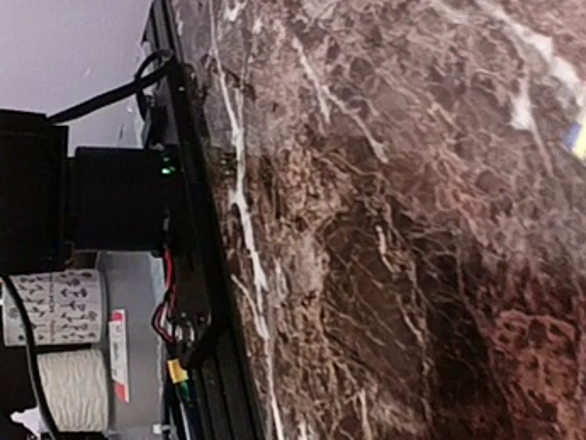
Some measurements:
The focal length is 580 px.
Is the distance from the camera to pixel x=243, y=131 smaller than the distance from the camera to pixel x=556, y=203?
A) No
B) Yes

A

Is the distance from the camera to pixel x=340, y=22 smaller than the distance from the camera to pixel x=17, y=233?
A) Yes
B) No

A

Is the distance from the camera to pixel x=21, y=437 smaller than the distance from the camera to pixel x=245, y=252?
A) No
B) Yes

A

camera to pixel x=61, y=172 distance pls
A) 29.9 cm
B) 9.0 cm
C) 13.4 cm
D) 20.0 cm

A

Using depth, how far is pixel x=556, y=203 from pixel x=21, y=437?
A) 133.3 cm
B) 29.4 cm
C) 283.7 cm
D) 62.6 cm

C

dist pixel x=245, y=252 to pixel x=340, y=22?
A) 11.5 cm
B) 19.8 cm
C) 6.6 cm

A

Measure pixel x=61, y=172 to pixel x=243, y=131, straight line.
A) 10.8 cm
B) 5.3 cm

A

